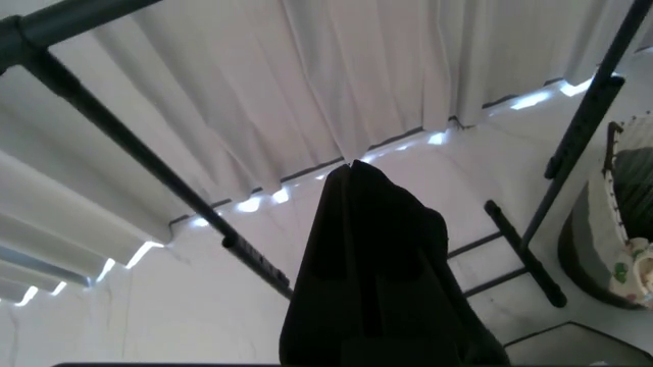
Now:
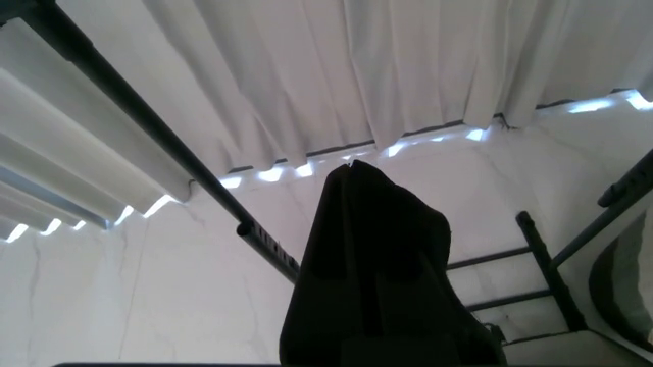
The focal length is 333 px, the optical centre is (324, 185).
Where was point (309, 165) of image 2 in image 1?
[285, 190]
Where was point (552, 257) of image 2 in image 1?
[521, 237]
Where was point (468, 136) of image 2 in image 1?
[430, 141]
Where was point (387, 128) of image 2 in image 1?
[353, 144]
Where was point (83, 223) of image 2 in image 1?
[63, 285]
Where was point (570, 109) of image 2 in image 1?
[513, 105]
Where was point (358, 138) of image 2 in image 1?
[328, 157]
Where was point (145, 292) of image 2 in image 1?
[136, 342]
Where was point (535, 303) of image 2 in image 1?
[514, 282]
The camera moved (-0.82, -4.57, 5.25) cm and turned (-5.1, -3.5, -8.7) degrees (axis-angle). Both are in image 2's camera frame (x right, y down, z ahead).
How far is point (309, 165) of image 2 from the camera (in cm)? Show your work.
In image 1: (285, 190)
Lens distortion: small
Corrected for the turn = (285, 190) rotated by (5.1, 3.5, 8.7) degrees = (307, 156)
Disparity in y = 156 - 165 = -9 px, too small to triangulate
Estimated depth ≈ 148.5 cm
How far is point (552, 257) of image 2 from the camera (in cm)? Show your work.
In image 1: (521, 237)
Lens distortion: small
Corrected for the turn = (521, 237) rotated by (5.1, 3.5, 8.7) degrees = (538, 240)
Disparity in y = 240 - 257 = -17 px
Pixels from centre = 240 - 185 = 55 px
Depth = (focal length · move down - pixels from centre · move ahead) / disparity = (333 · (-4.57) - 55 · 5.25) / (-17) = (-1521.81 - 288.75) / (-17) = -1810.56 / (-17) = 106.5 cm
